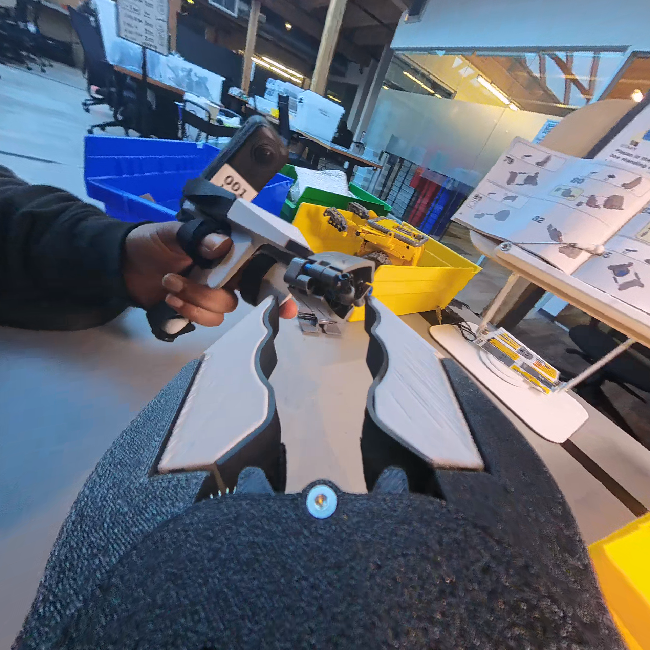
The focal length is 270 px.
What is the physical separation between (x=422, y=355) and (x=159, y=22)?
2.42 meters

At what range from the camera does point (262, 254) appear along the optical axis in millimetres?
227

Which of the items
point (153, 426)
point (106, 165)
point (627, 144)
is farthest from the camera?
point (106, 165)

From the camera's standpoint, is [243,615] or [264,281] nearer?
[243,615]

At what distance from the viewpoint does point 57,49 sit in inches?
170.37

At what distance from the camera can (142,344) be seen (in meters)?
0.26

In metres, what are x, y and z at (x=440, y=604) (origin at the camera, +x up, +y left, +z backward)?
(-0.041, -0.017, -0.040)

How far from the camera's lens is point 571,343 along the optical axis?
2.74 metres

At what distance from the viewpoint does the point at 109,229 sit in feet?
0.73

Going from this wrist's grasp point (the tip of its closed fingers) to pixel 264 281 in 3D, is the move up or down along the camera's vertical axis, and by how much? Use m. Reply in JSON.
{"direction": "up", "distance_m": 0.021}

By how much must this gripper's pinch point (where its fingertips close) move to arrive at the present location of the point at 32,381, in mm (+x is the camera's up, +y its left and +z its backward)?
(-56, 217, -49)

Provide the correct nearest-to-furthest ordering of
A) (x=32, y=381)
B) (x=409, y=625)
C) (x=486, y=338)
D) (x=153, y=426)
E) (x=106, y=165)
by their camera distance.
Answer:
(x=409, y=625), (x=153, y=426), (x=32, y=381), (x=106, y=165), (x=486, y=338)

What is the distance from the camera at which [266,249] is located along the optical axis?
0.22 m

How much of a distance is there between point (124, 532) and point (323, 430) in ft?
0.68

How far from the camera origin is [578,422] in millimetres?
387

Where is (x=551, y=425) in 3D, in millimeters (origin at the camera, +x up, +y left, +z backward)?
(-133, -301, -362)

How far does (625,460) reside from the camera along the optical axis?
1.177 ft

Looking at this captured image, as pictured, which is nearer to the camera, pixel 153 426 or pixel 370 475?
pixel 153 426

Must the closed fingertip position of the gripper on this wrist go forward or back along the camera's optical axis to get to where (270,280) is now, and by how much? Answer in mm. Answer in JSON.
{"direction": "forward", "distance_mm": 68}

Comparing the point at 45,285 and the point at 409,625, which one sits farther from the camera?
the point at 45,285

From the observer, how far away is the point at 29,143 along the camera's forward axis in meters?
2.26

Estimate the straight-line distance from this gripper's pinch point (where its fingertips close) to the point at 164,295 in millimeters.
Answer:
163

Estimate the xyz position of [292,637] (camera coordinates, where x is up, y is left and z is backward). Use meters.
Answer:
(-0.043, 0.004, -0.037)

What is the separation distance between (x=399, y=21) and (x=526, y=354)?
6687 millimetres

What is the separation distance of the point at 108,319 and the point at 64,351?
1.86 inches

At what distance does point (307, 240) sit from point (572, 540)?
0.50 metres

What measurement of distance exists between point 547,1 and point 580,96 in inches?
42.81
